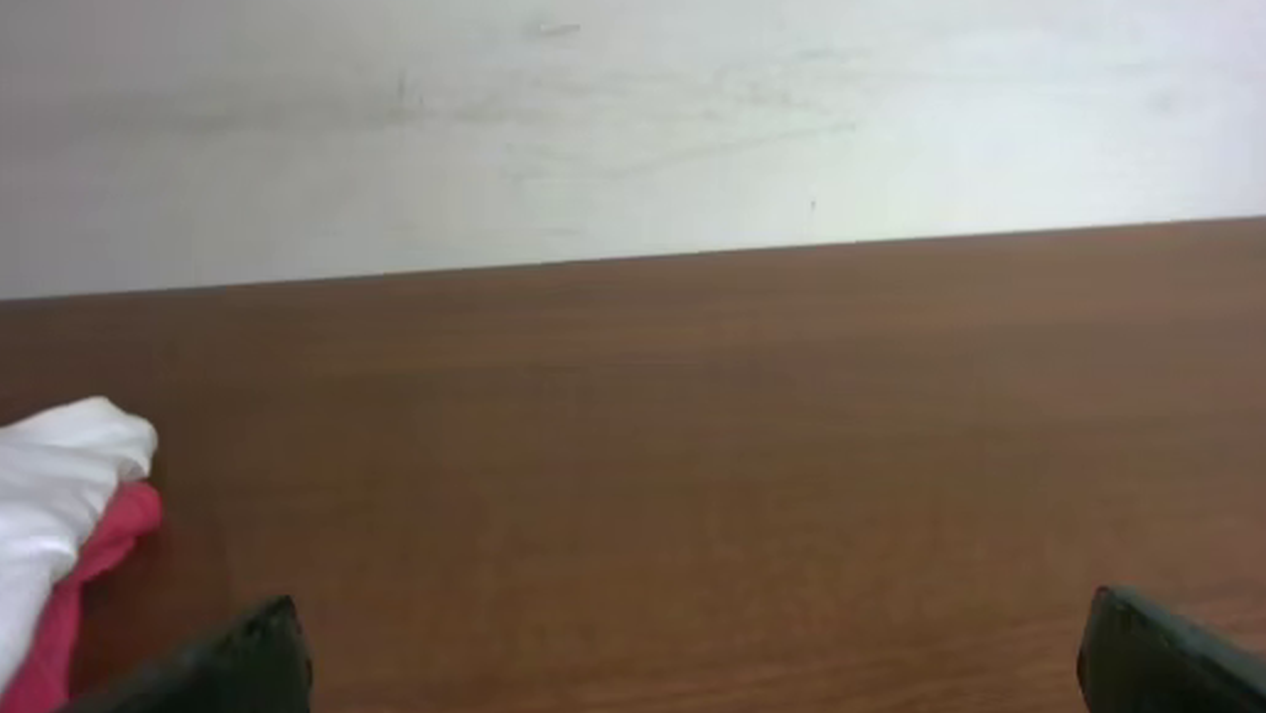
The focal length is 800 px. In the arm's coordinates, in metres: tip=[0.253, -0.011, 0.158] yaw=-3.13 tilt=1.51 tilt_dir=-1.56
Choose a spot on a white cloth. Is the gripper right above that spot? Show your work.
White cloth: at (18, 483)
Where the gripper would land: below the picture
Gap right in the picture ≈ -0.279 m
Gap up in the picture ≈ 0.184 m
Picture right, in the arm's axes = (cos(yaw), sin(yaw)) = (cos(-3.13), sin(-3.13)) = (-1.000, -0.012)
Picture up, in the arm's axes = (-sin(yaw), cos(yaw)) = (0.012, -1.000)
Move = gap right × picture right + gap up × picture up = -0.279 × (-1.000, -0.012) + 0.184 × (0.012, -1.000) = (0.281, -0.181) m
Target = tip + move = (0.253, -0.011) + (0.281, -0.181) = (0.534, -0.192) m
Distance to move = √(0.281² + (-0.181)²) = 0.334 m
Lined up (within 0.02 m)? 0.334 ≥ 0.02, so no
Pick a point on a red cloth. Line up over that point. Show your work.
Red cloth: at (40, 684)
Where the gripper would land: below the picture
Gap right in the picture ≈ -0.235 m
Gap up in the picture ≈ 0.116 m
Picture right, in the arm's axes = (cos(yaw), sin(yaw)) = (cos(-3.13), sin(-3.13)) = (-1.000, -0.012)
Picture up, in the arm's axes = (-sin(yaw), cos(yaw)) = (0.012, -1.000)
Move = gap right × picture right + gap up × picture up = -0.235 × (-1.000, -0.012) + 0.116 × (0.012, -1.000) = (0.236, -0.113) m
Target = tip + move = (0.253, -0.011) + (0.236, -0.113) = (0.489, -0.124) m
Distance to move = √(0.236² + (-0.113)²) = 0.262 m
Lined up before moving (within 0.02 m)? 0.262 ≥ 0.02, so no
